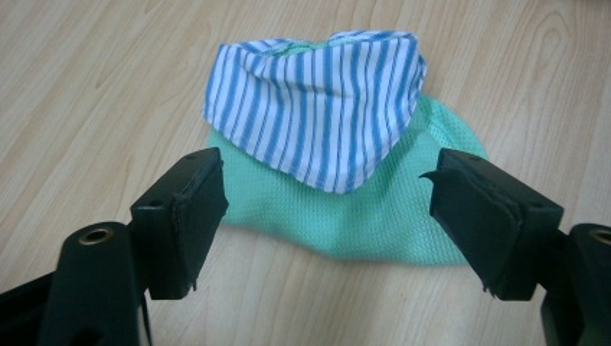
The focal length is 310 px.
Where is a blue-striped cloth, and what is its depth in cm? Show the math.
Pixel: (317, 101)
Edges: (203, 111), (414, 111)
Apparent size = 414 - 203 = 211 px
Actual size: about 12.5 cm
Distance from the camera = focal length * actual size / apparent size = 310 * 12.5 / 211 = 18.4 cm
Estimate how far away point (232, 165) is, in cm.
18.2
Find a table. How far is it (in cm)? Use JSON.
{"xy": [87, 92], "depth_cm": 24.3}
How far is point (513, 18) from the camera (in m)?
0.212
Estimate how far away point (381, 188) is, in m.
0.176
